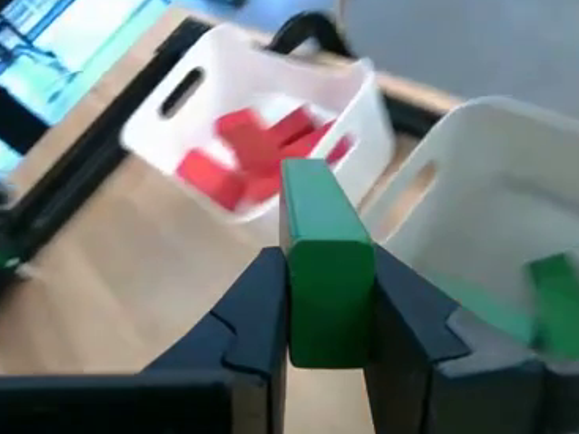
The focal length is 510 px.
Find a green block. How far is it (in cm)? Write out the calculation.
Location: (325, 235)
Opposite edges: (289, 266), (372, 260)
Span in the image = √((372 - 289)² + (266 - 260)²) = 83 px
Actual span ≈ 1.4 cm
Distance = focal length × actual span / span in the image = 510 × 1.4 / 83 = 8.6 cm
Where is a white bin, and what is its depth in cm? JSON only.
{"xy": [254, 78], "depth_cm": 48.1}
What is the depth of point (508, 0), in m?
1.627
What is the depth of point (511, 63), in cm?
148.3
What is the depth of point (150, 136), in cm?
44.6
